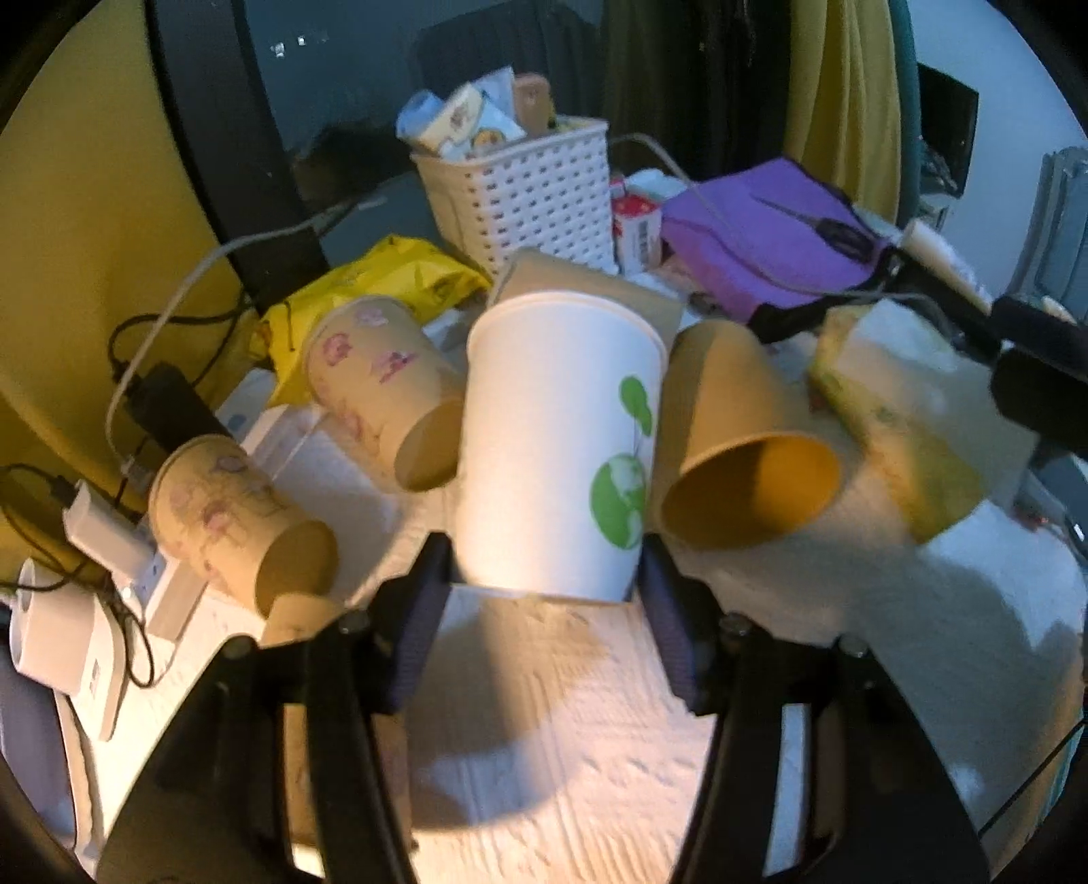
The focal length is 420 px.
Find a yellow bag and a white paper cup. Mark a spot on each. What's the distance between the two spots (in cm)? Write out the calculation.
Yellow bag: pixel (381, 286), depth ≈ 20.9 cm
White paper cup: pixel (555, 443), depth ≈ 10.1 cm
Difference across the image ≈ 12.7 cm
Depth difference = 20.9 - 10.1 = 10.8 cm
Distance = √(difference across the image² + depth difference²) = √(12.7² + 10.8²) = 16.7 cm
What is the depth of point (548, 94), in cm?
18.6
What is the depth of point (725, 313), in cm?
23.9
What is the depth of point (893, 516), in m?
0.146
